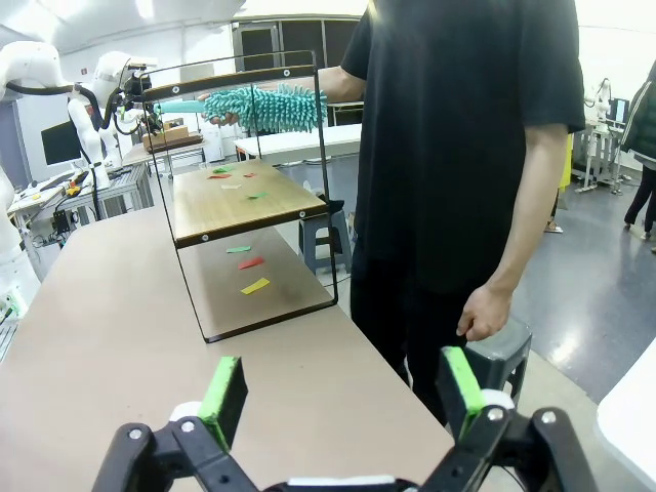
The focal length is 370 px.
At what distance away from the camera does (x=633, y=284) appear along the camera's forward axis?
198.7 cm

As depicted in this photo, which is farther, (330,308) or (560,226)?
(560,226)

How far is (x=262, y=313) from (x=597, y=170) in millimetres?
5291

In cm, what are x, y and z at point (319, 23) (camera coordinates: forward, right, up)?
(675.8, -18.3, 495.9)

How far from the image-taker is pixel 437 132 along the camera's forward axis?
1.649 ft

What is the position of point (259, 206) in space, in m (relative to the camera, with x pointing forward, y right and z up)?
(0.513, -0.096, 0.071)

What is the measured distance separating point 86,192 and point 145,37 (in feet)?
15.894

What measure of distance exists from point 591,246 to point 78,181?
4.201 meters

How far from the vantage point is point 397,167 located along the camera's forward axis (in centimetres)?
60.1

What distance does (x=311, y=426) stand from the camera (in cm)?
36.4

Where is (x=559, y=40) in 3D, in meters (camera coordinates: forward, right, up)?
(0.345, 0.294, 0.275)

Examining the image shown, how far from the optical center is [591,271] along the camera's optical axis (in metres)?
2.220

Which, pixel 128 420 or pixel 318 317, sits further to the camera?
pixel 318 317

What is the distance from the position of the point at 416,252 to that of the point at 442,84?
11.30 inches

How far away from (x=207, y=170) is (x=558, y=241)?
9.606 ft

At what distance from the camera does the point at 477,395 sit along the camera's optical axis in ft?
0.338

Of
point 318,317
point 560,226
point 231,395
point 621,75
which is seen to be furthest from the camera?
point 621,75

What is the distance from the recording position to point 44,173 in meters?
5.246

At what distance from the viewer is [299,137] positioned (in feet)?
7.119

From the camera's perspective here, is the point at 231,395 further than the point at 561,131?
No

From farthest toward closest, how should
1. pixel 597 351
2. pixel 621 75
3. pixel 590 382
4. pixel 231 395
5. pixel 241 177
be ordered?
1. pixel 621 75
2. pixel 597 351
3. pixel 590 382
4. pixel 241 177
5. pixel 231 395

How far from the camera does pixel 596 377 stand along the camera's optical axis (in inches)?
54.23

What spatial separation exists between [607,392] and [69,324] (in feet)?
6.506
